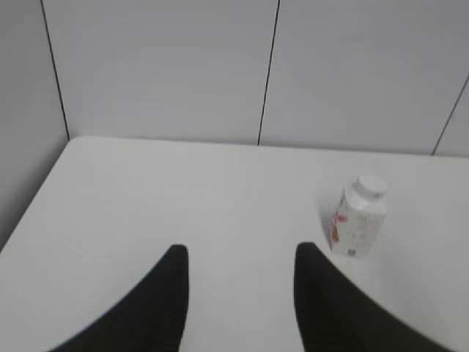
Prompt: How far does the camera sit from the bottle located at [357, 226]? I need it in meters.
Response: about 0.455 meters

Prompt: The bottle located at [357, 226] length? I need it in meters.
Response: about 0.111 meters

